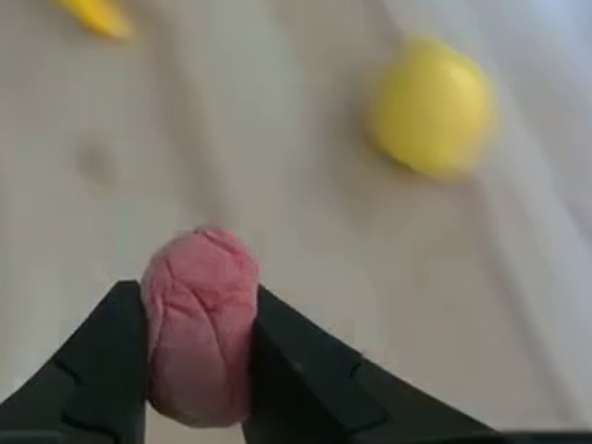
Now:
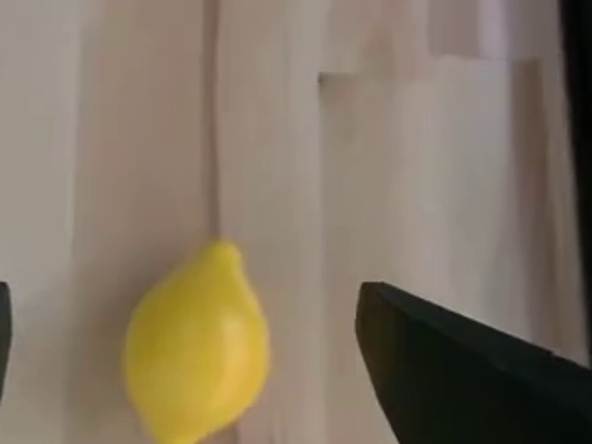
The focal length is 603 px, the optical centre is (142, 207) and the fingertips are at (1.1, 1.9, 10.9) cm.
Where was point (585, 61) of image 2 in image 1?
out of view
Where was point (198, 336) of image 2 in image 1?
[432, 79]
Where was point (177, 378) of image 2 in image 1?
[427, 104]
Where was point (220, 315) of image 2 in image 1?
[445, 66]
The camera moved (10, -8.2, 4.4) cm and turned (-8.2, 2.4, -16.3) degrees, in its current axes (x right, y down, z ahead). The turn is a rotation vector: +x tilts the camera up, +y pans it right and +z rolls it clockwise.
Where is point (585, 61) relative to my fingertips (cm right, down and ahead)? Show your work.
Match in image 1: out of view, so can't triangulate
Depth by eye ≈ 22.4 cm
Right of the camera ≈ 16.7 cm
Down from the camera ≈ -5.5 cm
From the fingertips = (right, down, depth) - fingertips = (16.7, -5.5, 22.4) - (1.1, 1.9, 10.9) = (15.6, -7.4, 11.5) cm
Is that point where the fingertips would close? no
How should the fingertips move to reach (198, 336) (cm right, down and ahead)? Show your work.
Match in image 1: (432, 79)
Lens distortion: small
Without the rotation = (432, 79) rotated by (8.2, -2.4, 16.3) degrees = (447, 76)
Disparity in y = 76 - 336 = -260 px
Pixels from centre = 76 - 207 = -131 px
Depth = (focal length · move down - pixels from centre · move ahead) / disparity = (603 · (-8.2) - (-131) · 4.4) / (-260) = (-4944.6 - (-576.4)) / (-260) = -4368.2 / (-260) = 16.8 cm
Right of the camera = (x - centre x) · depth / focal length = (198 - 142) · 16.8 / 603 = 1.6 cm
Down from the camera = (y - centre y) · depth / focal length = (336 - 207) · 16.8 / 603 = 3.6 cm
From the fingertips = (right, down, depth) - fingertips = (1.6, 3.6, 16.8) - (1.1, 1.9, 10.9) = (0.5, 1.7, 5.9) cm
Is that point where the fingertips would close? no
